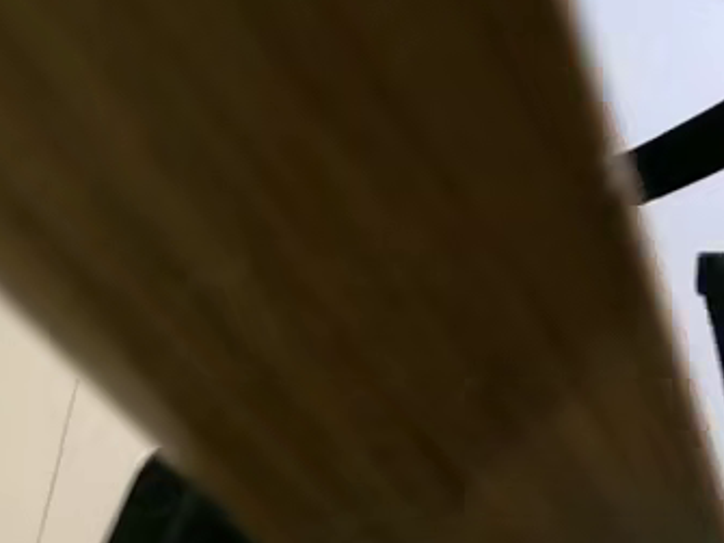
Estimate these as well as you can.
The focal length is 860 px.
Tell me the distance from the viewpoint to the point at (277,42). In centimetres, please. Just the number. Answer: 5.0
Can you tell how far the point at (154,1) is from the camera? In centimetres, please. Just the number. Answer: 4.8
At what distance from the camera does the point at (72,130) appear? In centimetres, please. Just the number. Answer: 5.1
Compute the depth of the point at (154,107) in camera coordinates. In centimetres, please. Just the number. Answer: 5.1
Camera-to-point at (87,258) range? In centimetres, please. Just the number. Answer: 5.5
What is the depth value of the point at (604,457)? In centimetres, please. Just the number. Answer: 6.4
